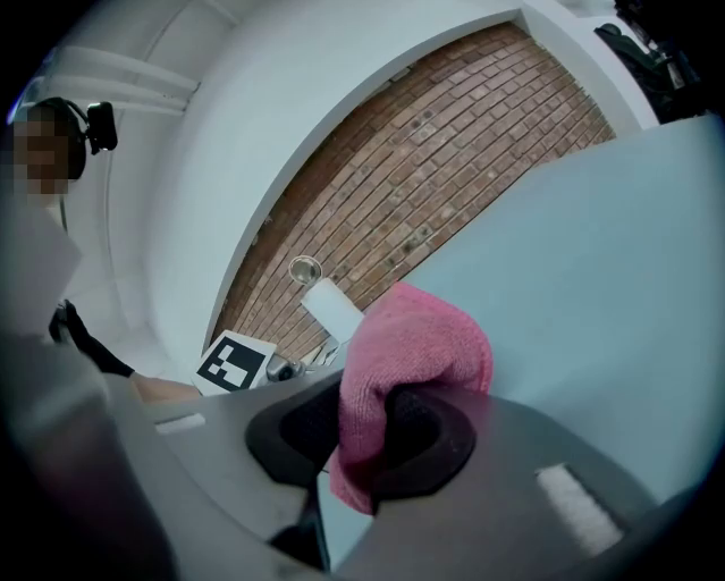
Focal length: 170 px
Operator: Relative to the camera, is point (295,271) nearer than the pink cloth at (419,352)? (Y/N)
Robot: N
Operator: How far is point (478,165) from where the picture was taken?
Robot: Roughly 49.3 cm.
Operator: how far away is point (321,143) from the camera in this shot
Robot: Somewhere near 60.1 cm.
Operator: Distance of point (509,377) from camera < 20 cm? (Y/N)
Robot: Y
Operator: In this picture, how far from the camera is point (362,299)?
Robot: Around 79.7 cm.
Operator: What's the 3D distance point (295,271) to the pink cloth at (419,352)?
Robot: That's roughly 64.7 cm.
